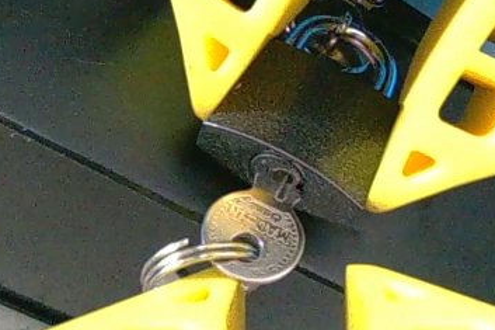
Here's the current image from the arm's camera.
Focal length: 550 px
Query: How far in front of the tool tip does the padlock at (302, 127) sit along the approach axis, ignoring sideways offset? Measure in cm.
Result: 1.6 centimetres.
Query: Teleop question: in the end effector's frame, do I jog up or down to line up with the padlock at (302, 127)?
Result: Up.
